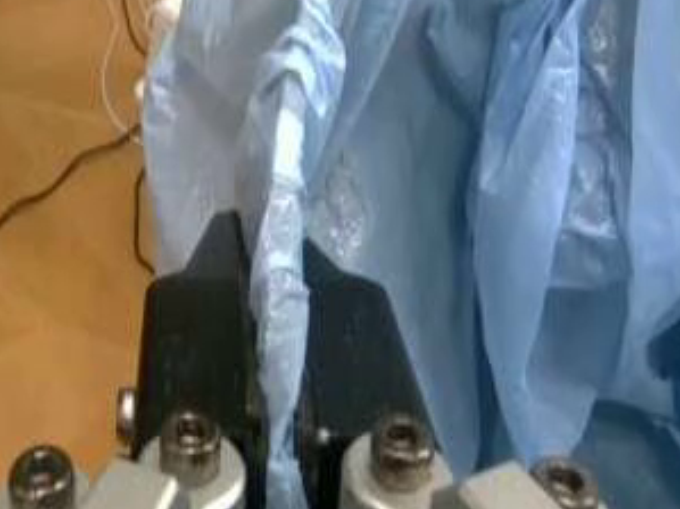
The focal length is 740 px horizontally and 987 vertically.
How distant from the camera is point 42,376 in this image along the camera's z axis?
95.2cm

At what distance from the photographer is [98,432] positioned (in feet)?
3.07

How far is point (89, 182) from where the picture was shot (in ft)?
3.90

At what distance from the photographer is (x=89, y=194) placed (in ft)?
3.85

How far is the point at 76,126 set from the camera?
4.125 feet

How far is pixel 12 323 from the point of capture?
3.215 feet

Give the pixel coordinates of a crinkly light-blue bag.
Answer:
[562,51]
